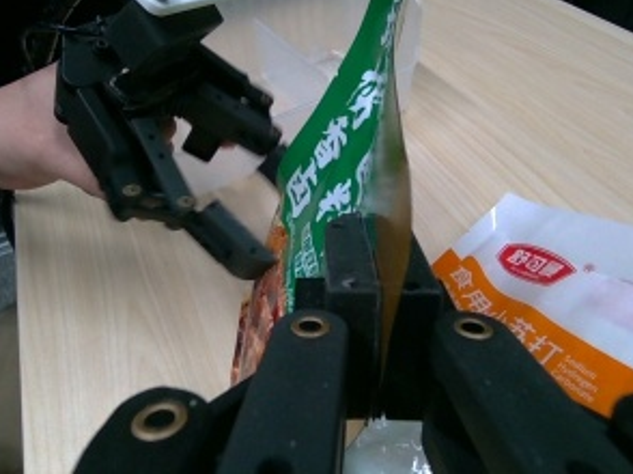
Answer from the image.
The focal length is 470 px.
> How long does the red logo measure from end to end?
4.0 cm
